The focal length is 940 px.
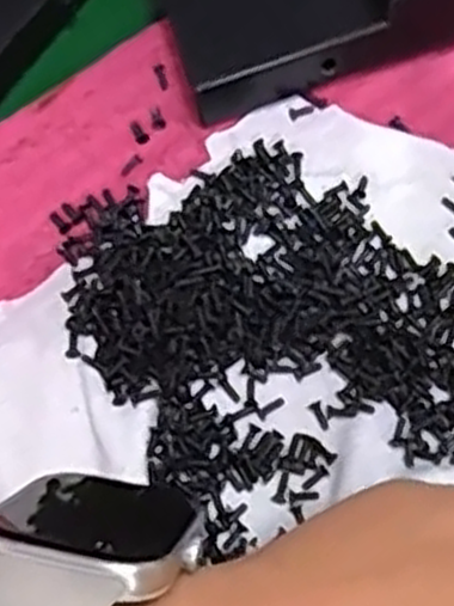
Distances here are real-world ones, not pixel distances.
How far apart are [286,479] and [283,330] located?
4.1 cm

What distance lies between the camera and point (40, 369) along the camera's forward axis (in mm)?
267

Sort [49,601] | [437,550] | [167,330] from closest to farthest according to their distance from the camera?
1. [49,601]
2. [437,550]
3. [167,330]

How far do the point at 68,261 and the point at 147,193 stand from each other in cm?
3.1

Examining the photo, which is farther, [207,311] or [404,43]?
[404,43]

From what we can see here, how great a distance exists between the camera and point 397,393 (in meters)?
0.260

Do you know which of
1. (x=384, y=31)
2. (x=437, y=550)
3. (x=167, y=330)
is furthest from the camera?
(x=384, y=31)

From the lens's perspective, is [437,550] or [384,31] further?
[384,31]

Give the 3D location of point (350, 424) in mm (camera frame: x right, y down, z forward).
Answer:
(34, 33, 259)

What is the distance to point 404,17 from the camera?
0.286 metres

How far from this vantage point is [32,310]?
27.3 centimetres

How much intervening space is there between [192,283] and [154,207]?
0.030 meters

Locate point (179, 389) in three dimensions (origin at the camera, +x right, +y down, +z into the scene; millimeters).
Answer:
(-13, 23, 263)

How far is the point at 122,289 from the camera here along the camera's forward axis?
0.270m

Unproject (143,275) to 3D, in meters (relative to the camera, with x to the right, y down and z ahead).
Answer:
(-0.023, -0.008, 0.271)

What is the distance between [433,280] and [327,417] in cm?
5.2

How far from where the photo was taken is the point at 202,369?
0.866ft

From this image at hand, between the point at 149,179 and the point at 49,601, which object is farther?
the point at 149,179

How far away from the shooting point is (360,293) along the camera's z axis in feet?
0.885

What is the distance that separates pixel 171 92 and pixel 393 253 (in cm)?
9.0

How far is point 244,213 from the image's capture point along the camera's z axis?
282 mm

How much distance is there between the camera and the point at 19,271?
27.8 cm

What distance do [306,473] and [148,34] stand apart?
15.3 cm
